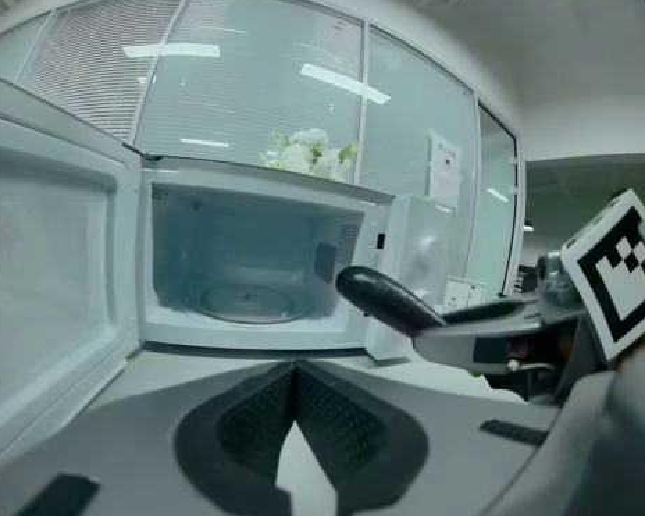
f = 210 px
### Out of the spot at pixel 267,271 and the spot at pixel 439,212, which one is the farther away?
the spot at pixel 267,271

### Depth estimate for the spot at pixel 419,320, please. Answer in centimetres.
17.5 cm

### distance from camera to the spot at pixel 381,356 in centimetres?
29.9 cm

### Depth to the spot at pixel 275,289, please. Answer in centimetres.
45.6 cm

### is the spot at pixel 113,341 nearer to camera compared to the spot at pixel 481,298
(Y/N)
Y

### how far is it the spot at pixel 275,289 to the spot at pixel 419,320
Answer in centimetres.
33.9 cm

### How long would a straight line from the spot at pixel 481,298 to the spot at pixel 381,356 be in centimetres?
28.6 cm

